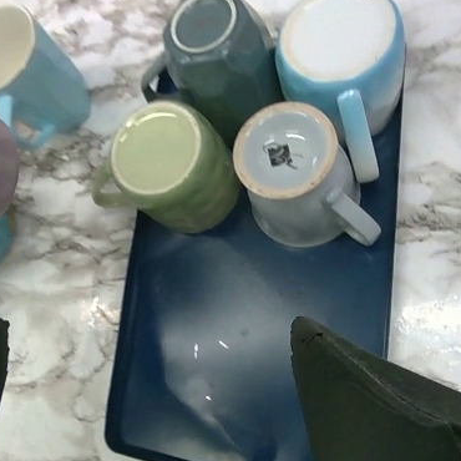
Which way must the camera pan, right or left, for the blue mug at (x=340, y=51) to leave the frame without ever passing the middle?
left
With the camera's rightward direction counted as positive, is the sideways correction the gripper needs to line up with the blue mug negative or positive?
positive
